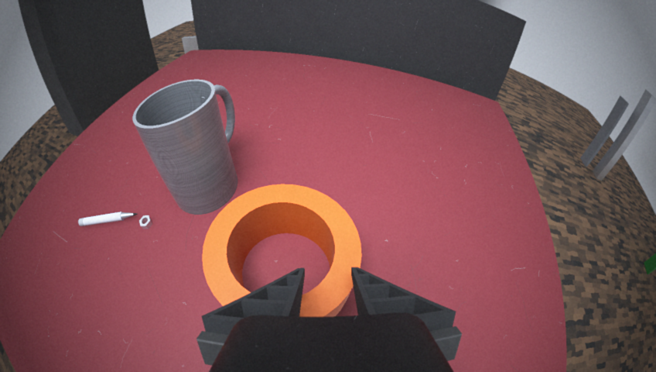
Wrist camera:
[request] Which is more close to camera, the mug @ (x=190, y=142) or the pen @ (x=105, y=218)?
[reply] The mug.
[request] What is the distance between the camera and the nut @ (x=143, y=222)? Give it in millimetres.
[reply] 217 millimetres.
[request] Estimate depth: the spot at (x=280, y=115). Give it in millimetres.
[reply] 351 millimetres.
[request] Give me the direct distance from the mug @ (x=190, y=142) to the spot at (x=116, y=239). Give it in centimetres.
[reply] 15.5 centimetres.
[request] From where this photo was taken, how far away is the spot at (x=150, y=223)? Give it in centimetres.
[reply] 21.7 centimetres.
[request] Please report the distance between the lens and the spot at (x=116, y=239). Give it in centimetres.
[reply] 20.3 centimetres.
